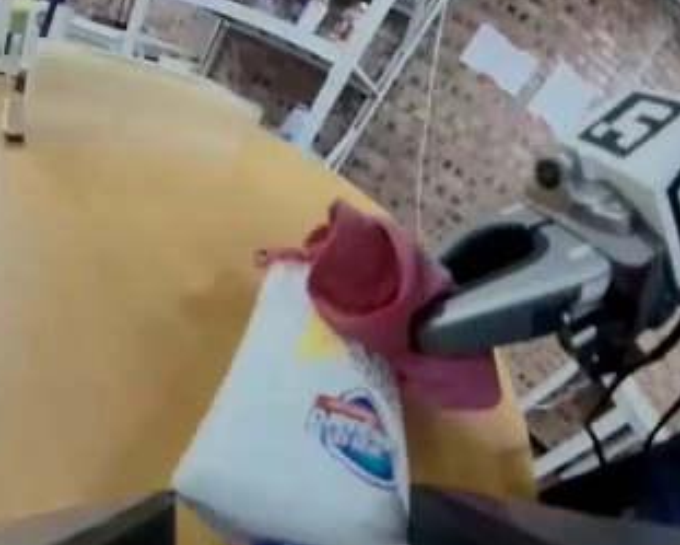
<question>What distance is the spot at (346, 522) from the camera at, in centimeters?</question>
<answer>9.4cm</answer>
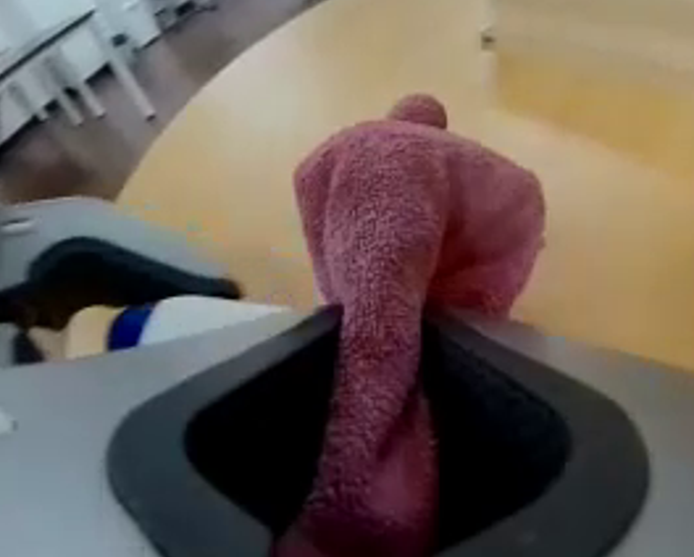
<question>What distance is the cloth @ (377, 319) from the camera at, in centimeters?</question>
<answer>10.4cm</answer>
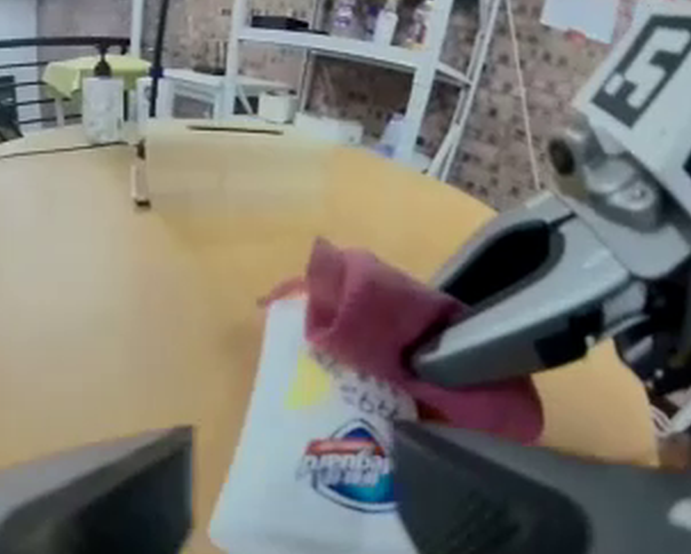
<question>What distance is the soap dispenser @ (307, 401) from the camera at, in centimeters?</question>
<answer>14.5cm</answer>
